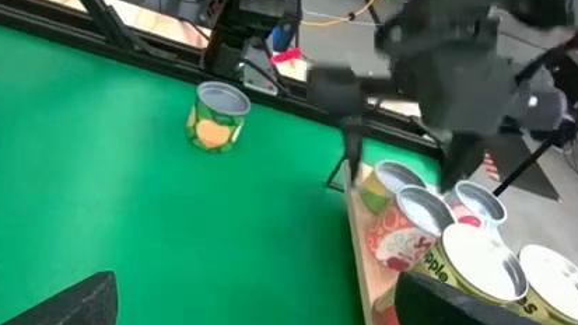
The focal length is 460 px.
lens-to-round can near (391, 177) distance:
50 centimetres
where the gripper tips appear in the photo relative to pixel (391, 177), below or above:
below
